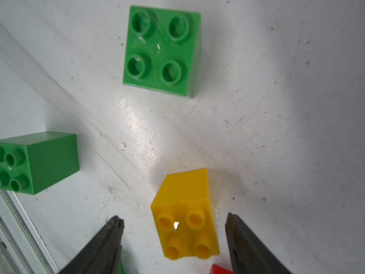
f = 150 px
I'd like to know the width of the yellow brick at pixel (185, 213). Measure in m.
0.030 metres

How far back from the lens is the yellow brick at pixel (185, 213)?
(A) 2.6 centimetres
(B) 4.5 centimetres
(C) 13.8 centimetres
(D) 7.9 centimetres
(D) 7.9 centimetres

